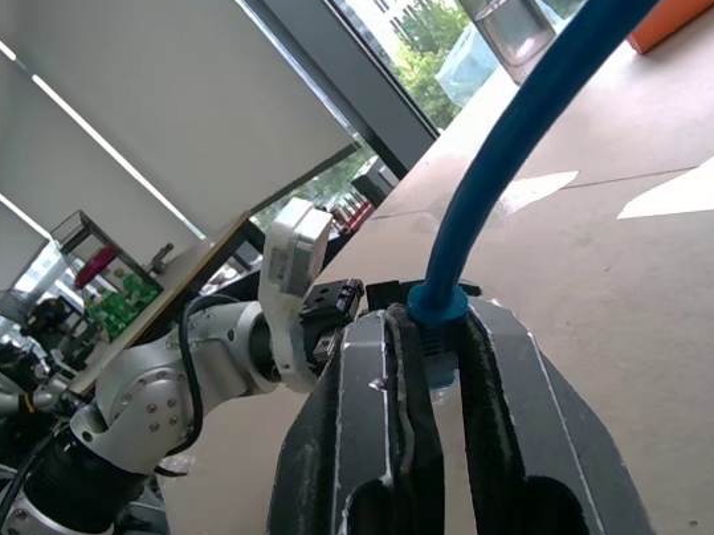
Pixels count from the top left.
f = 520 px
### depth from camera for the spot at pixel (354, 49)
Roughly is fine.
The camera is 123 centimetres from the spot at pixel (354, 49).

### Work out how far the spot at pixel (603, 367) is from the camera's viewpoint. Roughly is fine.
Estimated at 24 centimetres.

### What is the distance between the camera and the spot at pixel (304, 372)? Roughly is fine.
I'd say 31 centimetres.

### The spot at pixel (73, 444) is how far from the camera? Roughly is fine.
Maybe 32 centimetres.

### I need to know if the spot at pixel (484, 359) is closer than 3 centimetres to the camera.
No

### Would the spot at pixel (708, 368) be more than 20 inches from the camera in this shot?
No

